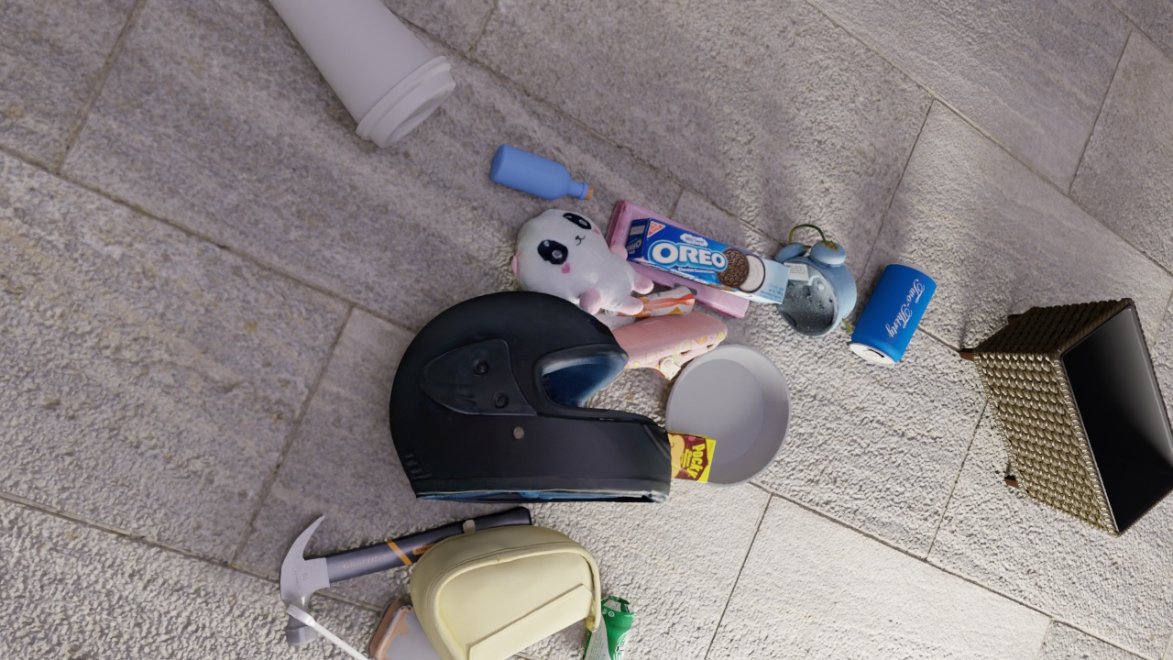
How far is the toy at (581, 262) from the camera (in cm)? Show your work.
Edges: (516, 237), (653, 287)
True span ≈ 17.9 cm
Span in pixels = sqrt((653 - 516)^2 + (287 - 237)^2) = 146 px
Focal length ≈ 840 px
Depth = focal length * true span / span in pixels = 840 * 17.9 / 146 = 103.0 cm
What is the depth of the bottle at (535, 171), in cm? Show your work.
Edges: (491, 160), (591, 195)
True span ≈ 13.3 cm
Span in pixels = sqrt((591 - 491)^2 + (195 - 160)^2) = 106 px
Depth = focal length * true span / span in pixels = 840 * 13.3 / 106 = 105.4 cm
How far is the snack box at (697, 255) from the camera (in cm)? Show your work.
Edges: (627, 234), (786, 286)
True span ≈ 22.1 cm
Span in pixels = sqrt((786 - 627)^2 + (286 - 234)^2) = 167 px
Depth = focal length * true span / span in pixels = 840 * 22.1 / 167 = 111.2 cm
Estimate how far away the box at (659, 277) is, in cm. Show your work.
Edges: (605, 235), (749, 303)
True span ≈ 21.7 cm
Span in pixels = sqrt((749 - 605)^2 + (303 - 235)^2) = 159 px
Depth = focal length * true span / span in pixels = 840 * 21.7 / 159 = 114.6 cm
